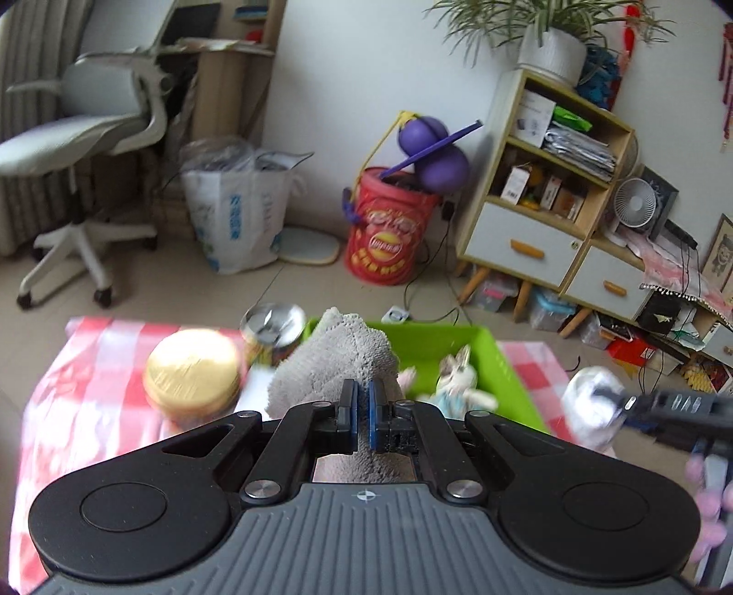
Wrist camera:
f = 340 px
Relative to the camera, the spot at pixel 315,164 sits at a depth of 122.1 cm.
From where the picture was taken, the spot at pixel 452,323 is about 110.2 cm away.
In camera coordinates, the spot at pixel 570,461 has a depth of 6.2 cm.
